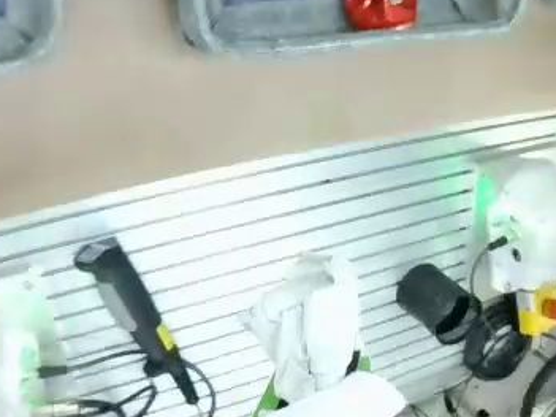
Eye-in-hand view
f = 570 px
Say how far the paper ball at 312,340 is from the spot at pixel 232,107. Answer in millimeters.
365

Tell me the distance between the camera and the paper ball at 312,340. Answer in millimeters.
129

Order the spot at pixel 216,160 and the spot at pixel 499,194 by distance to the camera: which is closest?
spot at pixel 216,160

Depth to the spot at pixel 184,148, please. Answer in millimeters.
470

